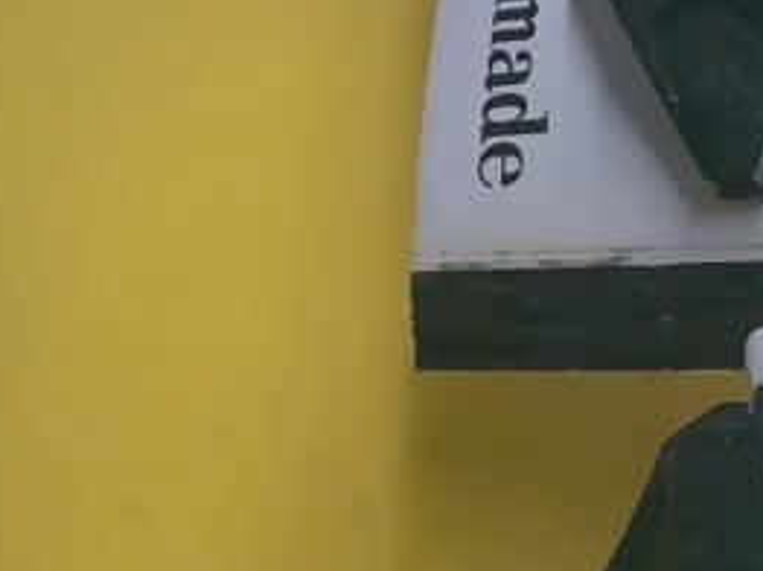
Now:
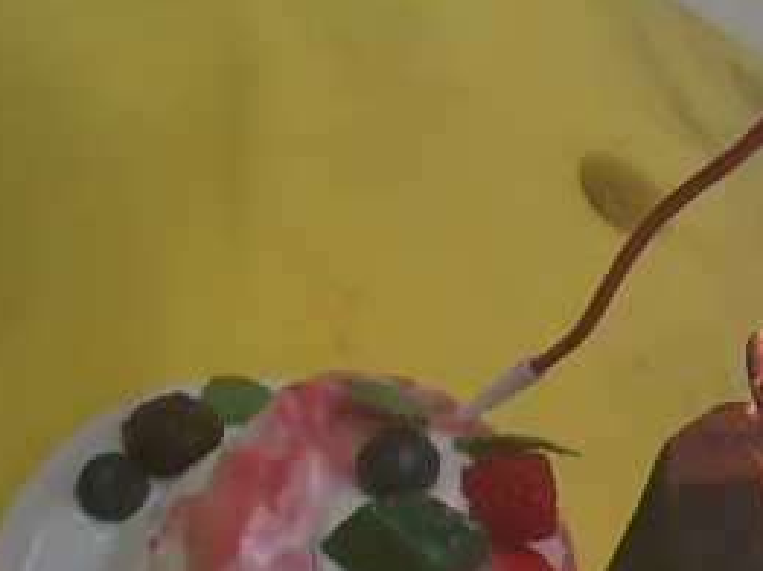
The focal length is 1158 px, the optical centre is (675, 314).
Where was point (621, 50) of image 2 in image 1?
out of view
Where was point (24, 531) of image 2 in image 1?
out of view
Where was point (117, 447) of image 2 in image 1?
out of view
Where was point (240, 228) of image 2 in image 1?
out of view
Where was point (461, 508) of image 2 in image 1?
out of view
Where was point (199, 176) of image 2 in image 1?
out of view
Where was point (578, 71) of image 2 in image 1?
out of view
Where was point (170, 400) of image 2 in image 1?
out of view
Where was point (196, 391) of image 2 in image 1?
out of view
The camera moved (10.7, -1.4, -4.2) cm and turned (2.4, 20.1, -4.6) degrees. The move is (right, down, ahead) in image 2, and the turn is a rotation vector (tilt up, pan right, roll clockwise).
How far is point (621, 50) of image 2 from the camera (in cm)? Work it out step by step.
In image 1: out of view, so can't triangulate
Estimated depth ≈ 49.3 cm
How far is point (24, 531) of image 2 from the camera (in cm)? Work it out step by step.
In image 1: out of view, so can't triangulate
Estimated depth ≈ 22.5 cm
